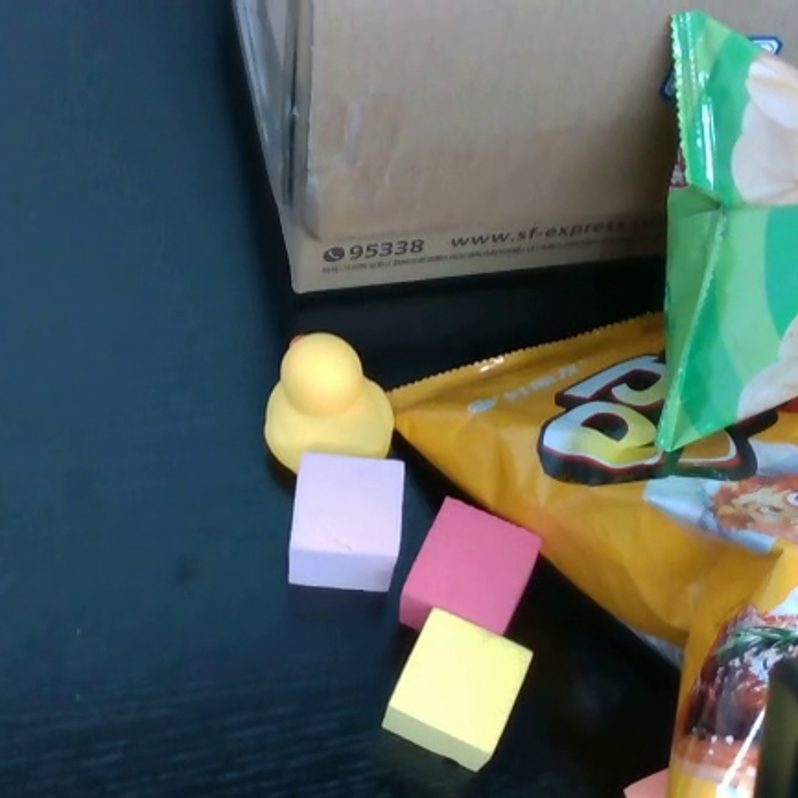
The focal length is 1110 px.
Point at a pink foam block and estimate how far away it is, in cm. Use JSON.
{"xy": [472, 566], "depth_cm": 37.1}
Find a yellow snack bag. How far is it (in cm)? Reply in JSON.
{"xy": [793, 535], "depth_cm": 30.4}
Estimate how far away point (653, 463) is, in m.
0.347
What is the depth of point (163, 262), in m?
0.463
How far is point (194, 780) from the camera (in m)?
0.364
